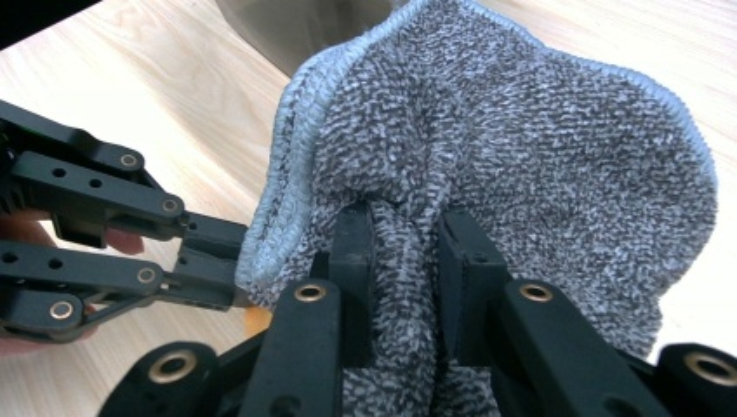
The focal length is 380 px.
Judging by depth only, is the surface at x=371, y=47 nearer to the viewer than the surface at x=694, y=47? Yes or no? yes
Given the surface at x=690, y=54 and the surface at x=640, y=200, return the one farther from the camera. the surface at x=690, y=54
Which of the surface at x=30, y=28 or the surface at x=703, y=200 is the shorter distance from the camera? the surface at x=703, y=200
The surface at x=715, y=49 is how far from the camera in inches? ~11.3 inches
